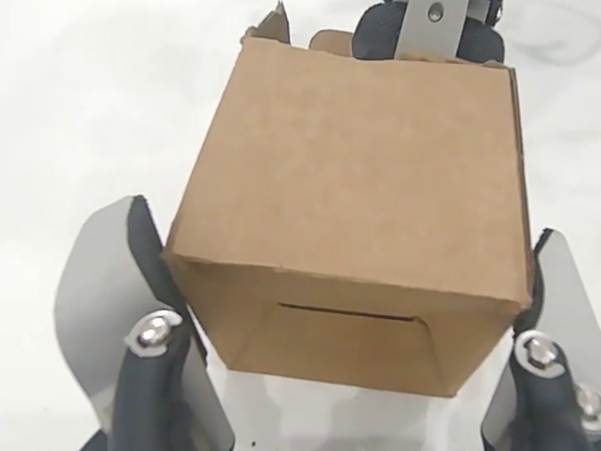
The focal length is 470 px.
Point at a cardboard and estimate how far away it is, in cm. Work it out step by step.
Position in the image: (350, 230)
Opposite edges: (193, 170), (532, 263)
Size in the image = sqrt((532 - 193)^2 + (263 - 170)^2) = 352 px
Physical size ≈ 7.7 cm
Depth = focal length * physical size / size in the image = 470 * 7.7 / 352 = 10.3 cm
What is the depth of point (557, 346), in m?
0.089
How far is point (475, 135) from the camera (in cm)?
11.4
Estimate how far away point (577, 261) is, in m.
0.195
